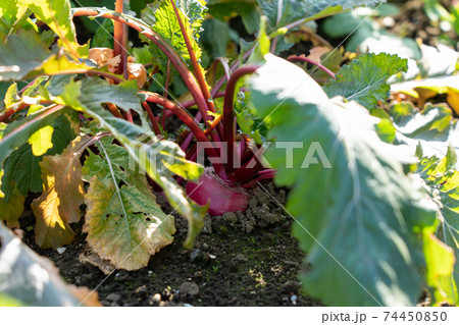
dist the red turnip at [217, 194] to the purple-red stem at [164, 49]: 18.7cm
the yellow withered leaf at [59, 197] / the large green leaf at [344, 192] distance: 34.7cm
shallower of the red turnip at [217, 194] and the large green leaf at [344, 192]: The large green leaf
